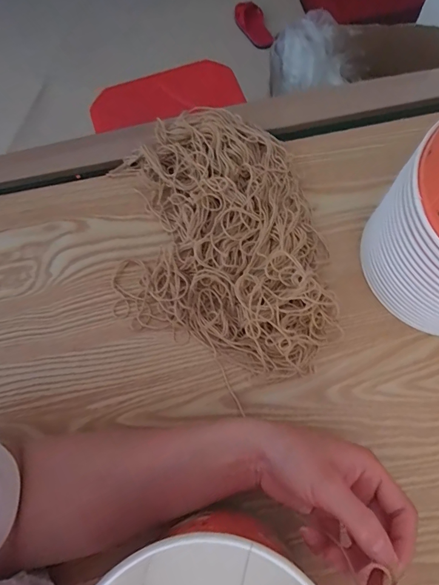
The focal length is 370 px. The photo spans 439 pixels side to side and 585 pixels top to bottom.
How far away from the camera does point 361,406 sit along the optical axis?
34.1cm

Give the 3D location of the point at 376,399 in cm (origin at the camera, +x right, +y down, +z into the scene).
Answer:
(14.8, 10.0, 34.2)

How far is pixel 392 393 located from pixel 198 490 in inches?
7.61

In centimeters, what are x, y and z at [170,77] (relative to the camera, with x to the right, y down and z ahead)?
(-9.8, -43.2, 72.0)

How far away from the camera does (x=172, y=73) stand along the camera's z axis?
717mm

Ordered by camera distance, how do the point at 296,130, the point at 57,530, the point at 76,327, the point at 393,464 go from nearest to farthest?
the point at 57,530, the point at 393,464, the point at 76,327, the point at 296,130

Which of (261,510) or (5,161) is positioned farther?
(5,161)

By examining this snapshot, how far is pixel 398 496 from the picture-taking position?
24.9 centimetres

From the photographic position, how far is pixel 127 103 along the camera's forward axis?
0.730 m

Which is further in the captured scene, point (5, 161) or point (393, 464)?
point (5, 161)

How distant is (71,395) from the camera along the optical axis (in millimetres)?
370

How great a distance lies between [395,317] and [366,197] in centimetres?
13.8

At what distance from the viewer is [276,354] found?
35.2 centimetres

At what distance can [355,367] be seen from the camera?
350 mm

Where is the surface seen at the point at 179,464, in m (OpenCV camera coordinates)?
(-0.030, 0.133, 0.295)

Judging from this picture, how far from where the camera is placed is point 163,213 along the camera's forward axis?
0.407 m

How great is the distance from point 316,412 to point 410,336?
119mm

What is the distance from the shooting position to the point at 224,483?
0.288 meters

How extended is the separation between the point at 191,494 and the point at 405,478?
0.614 ft

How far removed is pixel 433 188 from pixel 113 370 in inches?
12.55

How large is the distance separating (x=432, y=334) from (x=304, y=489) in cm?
20.4

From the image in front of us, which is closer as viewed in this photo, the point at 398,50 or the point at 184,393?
the point at 184,393

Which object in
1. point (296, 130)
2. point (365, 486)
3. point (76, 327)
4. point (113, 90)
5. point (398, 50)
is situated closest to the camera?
point (365, 486)
